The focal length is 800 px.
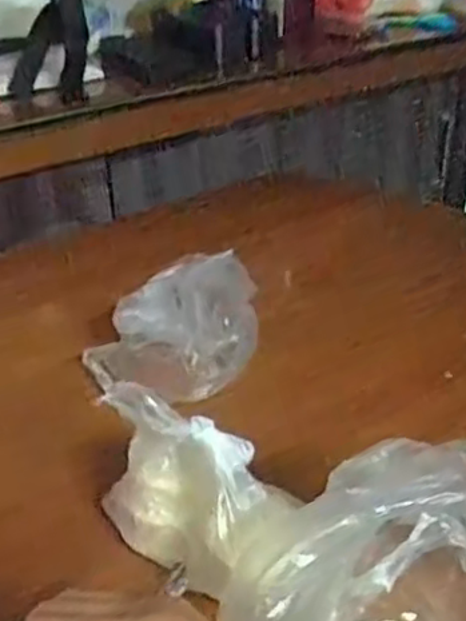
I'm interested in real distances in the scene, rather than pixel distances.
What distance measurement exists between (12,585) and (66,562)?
0.07 m

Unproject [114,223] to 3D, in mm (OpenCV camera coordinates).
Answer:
(-153, -111, 1067)

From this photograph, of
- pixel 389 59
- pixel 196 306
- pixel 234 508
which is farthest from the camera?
pixel 389 59

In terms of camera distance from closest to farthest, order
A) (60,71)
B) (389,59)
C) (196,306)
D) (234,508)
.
1. (234,508)
2. (196,306)
3. (60,71)
4. (389,59)

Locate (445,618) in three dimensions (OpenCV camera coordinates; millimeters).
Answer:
(128, 186, 464)

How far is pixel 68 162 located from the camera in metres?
1.02

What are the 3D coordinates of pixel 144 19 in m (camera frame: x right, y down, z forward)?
(-0.127, -0.424, 1.233)

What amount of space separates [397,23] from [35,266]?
717mm

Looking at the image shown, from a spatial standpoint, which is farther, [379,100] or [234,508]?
[379,100]

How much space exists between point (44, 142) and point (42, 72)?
0.08 meters

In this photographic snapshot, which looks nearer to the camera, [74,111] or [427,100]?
[74,111]

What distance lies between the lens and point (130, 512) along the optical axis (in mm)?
496

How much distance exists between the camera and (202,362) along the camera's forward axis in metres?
0.61

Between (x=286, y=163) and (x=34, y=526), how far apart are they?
0.62 metres

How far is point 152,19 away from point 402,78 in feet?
1.38

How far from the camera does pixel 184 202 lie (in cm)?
110.8

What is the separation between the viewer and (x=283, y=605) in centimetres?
36.4

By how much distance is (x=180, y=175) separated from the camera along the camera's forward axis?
109.9 centimetres

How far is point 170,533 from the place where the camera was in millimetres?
482

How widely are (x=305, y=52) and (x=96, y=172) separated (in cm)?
40.9

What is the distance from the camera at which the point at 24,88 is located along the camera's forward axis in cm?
97.8

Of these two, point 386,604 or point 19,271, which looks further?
point 19,271

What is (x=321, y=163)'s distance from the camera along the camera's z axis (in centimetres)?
123.5
